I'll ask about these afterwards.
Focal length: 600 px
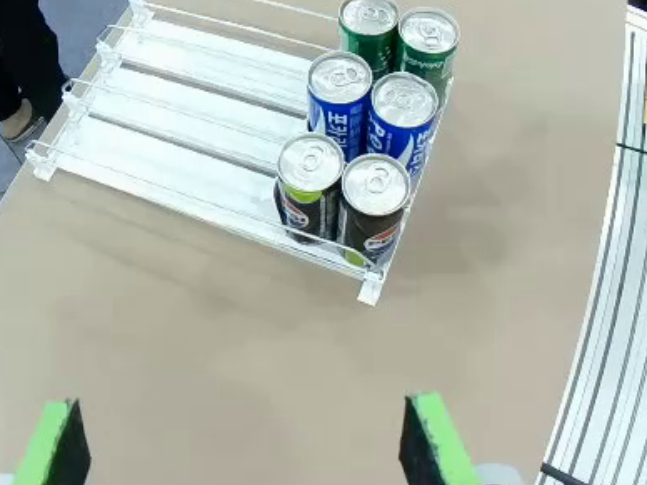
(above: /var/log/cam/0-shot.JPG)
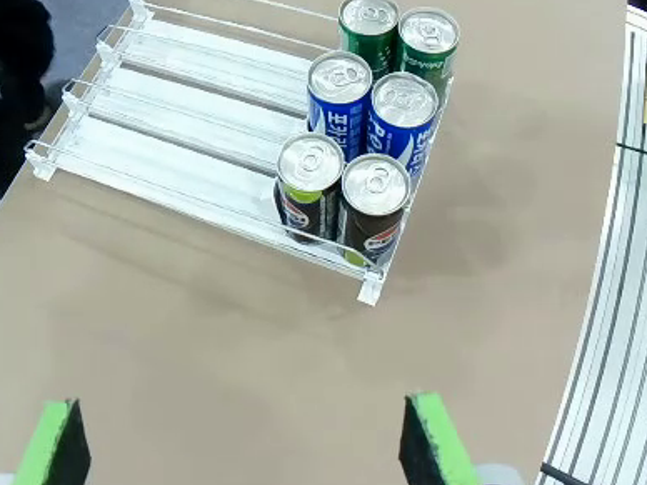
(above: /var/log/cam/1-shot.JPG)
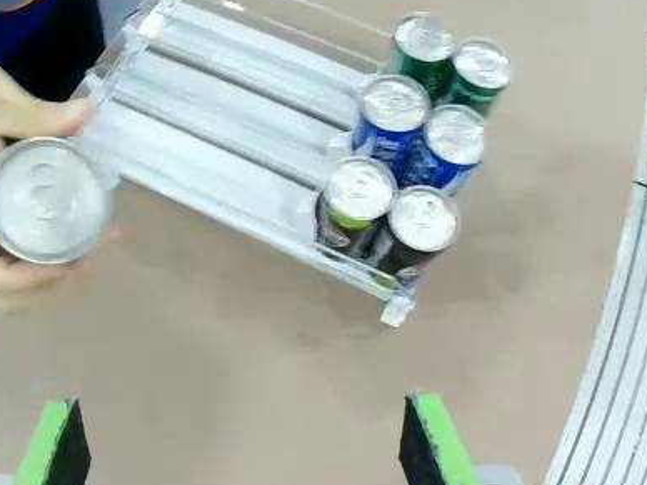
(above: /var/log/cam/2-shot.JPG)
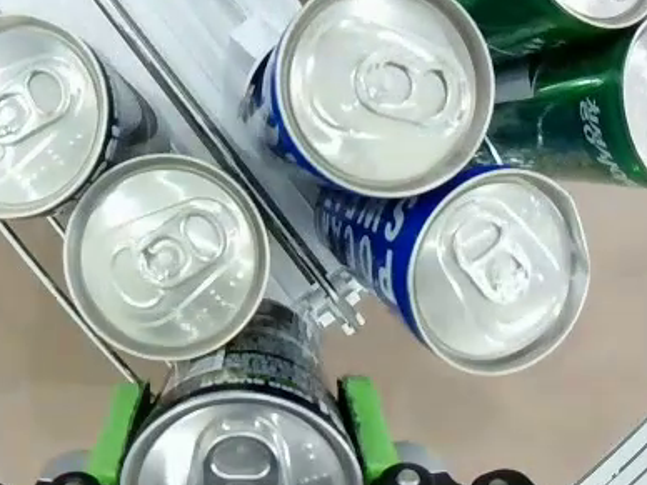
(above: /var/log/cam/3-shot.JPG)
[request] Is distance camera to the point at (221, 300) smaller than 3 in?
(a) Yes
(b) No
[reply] (b)
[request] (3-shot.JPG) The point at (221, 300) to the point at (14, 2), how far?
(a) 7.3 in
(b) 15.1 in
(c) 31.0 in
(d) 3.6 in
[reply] (a)
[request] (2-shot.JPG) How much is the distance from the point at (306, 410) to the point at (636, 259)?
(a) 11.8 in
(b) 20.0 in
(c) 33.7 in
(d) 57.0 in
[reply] (b)
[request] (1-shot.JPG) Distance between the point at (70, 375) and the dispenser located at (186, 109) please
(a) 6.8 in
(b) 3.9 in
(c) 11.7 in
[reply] (c)
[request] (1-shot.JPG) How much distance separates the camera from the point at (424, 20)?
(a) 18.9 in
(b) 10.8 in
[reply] (a)
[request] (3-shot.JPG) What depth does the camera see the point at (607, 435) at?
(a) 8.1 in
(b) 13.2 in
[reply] (b)
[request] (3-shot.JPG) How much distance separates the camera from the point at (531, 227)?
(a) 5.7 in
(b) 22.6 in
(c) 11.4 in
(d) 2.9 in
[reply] (a)
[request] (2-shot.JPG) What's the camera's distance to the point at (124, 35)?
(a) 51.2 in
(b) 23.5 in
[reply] (b)
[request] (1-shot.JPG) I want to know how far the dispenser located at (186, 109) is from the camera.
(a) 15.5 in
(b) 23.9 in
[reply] (b)
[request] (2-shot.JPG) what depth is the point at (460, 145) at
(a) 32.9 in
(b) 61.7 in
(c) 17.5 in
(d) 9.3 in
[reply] (c)
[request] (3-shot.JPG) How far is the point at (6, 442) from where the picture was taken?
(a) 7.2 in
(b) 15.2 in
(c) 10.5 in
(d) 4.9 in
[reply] (c)
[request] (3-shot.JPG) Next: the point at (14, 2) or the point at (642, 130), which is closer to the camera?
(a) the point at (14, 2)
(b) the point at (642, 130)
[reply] (b)
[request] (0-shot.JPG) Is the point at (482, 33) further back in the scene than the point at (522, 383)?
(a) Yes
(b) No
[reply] (a)
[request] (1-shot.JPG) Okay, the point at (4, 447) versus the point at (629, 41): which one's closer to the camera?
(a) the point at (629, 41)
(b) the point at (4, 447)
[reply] (b)
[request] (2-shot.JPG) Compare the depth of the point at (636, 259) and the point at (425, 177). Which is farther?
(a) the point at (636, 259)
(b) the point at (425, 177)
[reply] (a)
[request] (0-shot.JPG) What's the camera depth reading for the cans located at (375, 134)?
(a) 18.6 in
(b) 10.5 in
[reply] (a)
